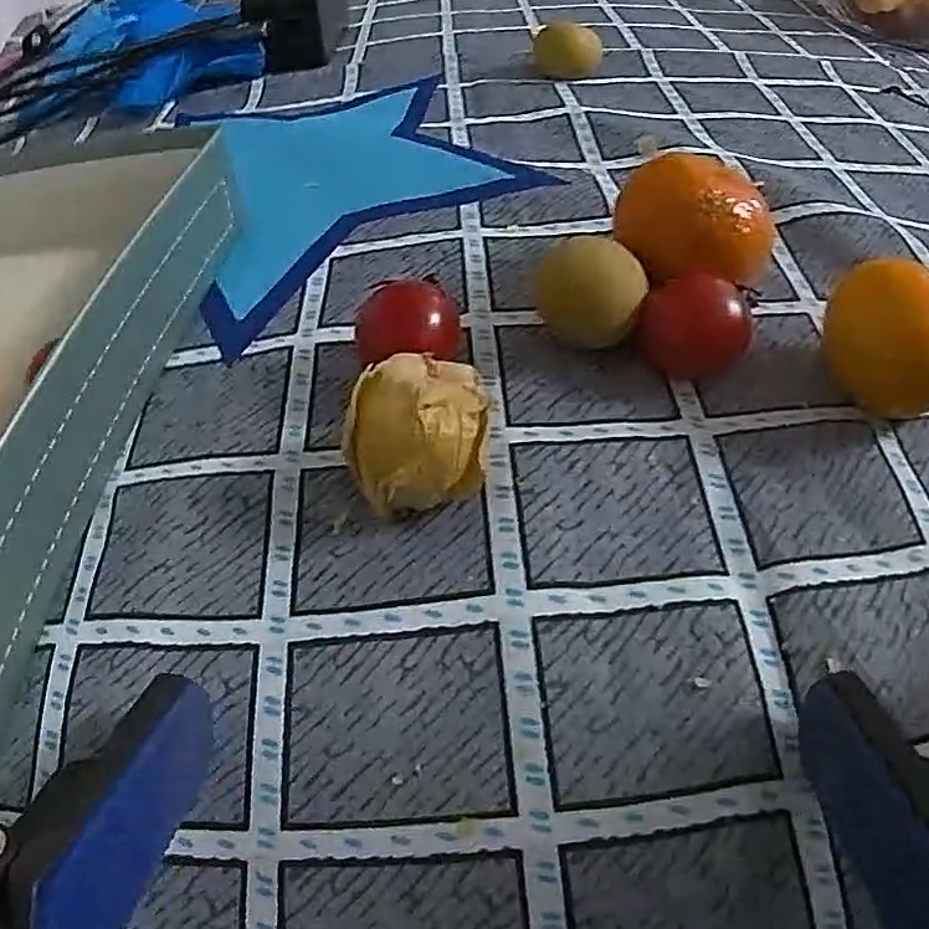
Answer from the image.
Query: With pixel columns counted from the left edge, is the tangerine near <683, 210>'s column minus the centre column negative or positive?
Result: positive
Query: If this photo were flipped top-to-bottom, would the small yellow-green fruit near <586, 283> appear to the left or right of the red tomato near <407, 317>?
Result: right
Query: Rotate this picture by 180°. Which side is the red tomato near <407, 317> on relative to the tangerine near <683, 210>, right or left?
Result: right
